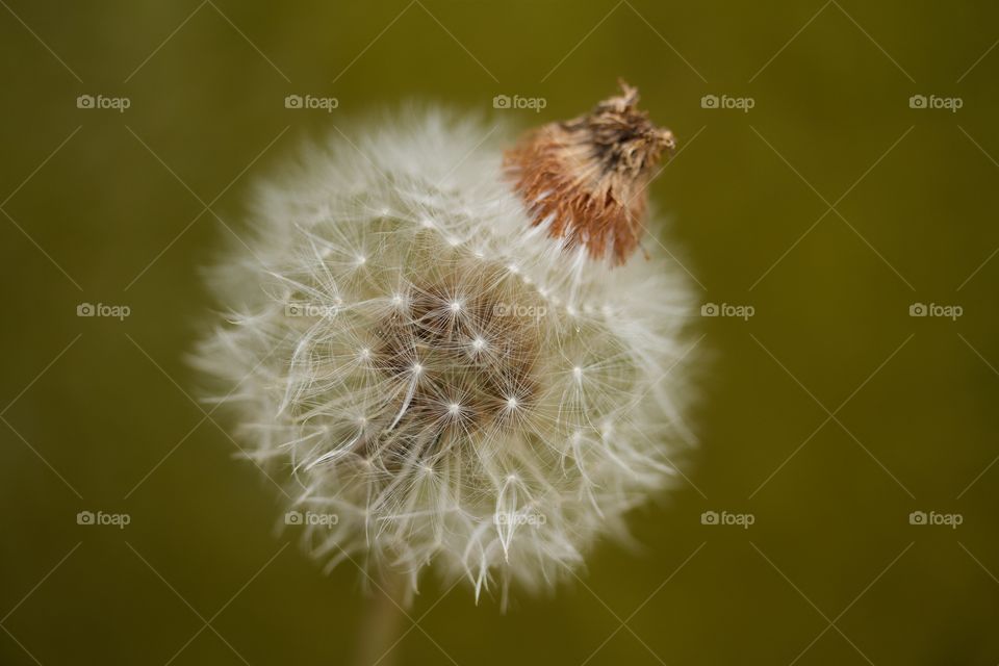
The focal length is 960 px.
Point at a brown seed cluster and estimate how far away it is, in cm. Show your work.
Position in the image: (592, 175)
Edge pixels: (555, 235), (636, 90)
Size in pixels = √((636 - 555)² + (235 - 90)²) = 166 px
Real size ≈ 1.3 cm
Distance = focal length × real size / size in pixels = 960 × 1.3 / 166 = 7.5 cm
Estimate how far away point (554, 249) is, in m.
0.074
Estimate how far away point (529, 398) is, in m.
0.073
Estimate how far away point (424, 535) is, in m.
0.077
